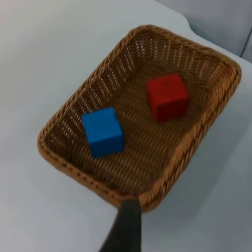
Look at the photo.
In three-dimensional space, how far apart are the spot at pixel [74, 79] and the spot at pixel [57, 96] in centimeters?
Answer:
Roughly 4.7 cm in a straight line.
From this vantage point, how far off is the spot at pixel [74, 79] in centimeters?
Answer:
That's 57.0 cm.
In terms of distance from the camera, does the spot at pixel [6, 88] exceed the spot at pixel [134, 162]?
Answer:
yes
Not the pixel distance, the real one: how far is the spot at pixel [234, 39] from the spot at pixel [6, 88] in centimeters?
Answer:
Estimated: 42.0 cm.
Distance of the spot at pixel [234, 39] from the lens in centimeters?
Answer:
60.0 cm or so.
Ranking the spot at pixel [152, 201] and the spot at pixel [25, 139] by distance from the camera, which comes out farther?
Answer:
I think the spot at pixel [25, 139].
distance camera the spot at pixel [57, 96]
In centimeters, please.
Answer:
Somewhere near 55.2 cm.
